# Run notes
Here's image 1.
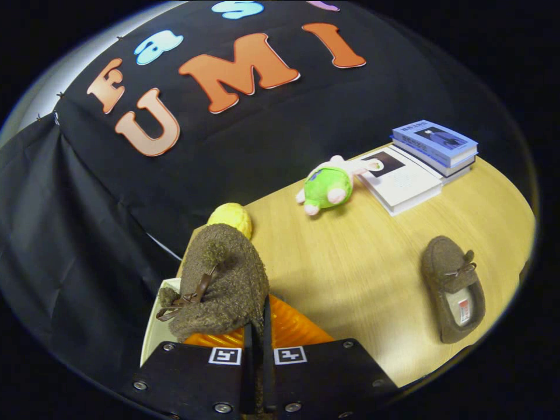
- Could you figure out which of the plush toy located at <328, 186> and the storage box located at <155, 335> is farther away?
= plush toy
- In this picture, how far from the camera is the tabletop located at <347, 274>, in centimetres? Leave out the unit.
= 33.6
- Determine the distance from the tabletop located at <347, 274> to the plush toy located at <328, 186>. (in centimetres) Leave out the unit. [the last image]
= 22.6
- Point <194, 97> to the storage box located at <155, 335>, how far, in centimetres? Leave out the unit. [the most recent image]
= 80.0
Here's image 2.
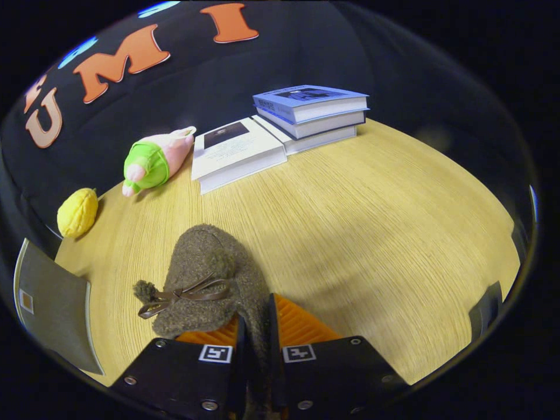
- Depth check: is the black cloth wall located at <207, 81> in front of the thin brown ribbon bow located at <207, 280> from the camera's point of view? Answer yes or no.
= no
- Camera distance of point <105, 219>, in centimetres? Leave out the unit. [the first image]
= 63.0
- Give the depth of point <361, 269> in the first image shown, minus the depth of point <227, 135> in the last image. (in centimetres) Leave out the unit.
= -7.7
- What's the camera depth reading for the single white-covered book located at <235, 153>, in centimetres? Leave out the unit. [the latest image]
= 31.7
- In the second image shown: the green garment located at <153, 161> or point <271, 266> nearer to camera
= point <271, 266>
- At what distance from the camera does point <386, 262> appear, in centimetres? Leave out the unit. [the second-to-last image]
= 31.4
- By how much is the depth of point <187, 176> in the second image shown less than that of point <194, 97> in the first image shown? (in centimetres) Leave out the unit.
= 16.5
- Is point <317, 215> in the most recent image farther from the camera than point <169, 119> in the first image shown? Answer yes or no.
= no
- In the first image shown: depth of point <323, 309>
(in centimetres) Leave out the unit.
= 29.5
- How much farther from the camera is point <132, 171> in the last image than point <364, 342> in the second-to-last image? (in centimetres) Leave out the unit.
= 6.8
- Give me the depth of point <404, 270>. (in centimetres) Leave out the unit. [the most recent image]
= 15.2
